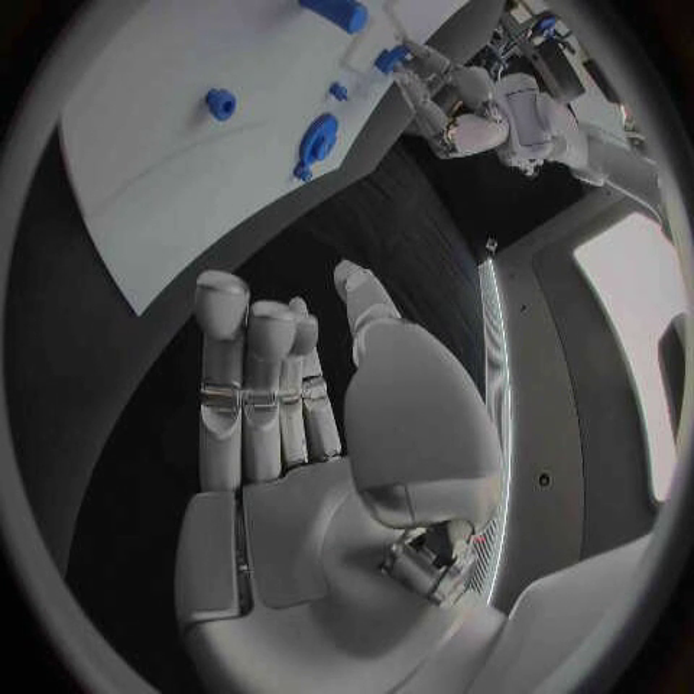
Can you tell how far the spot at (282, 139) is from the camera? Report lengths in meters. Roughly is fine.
0.15 meters
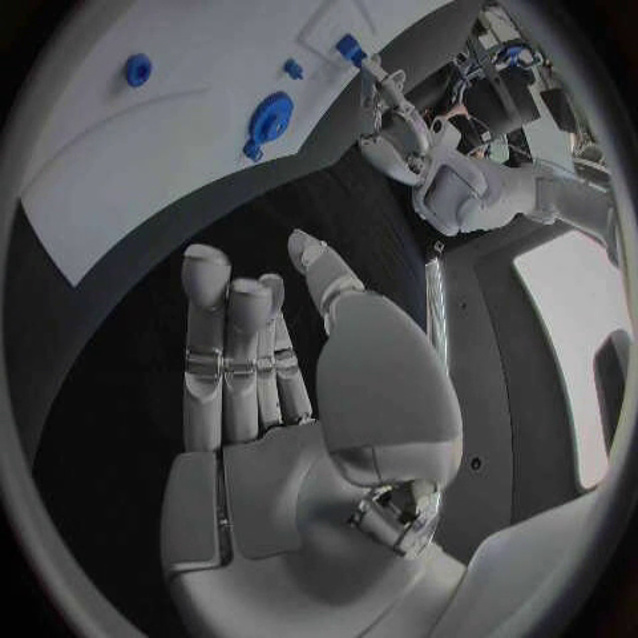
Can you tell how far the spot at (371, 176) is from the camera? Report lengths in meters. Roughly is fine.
1.84 meters
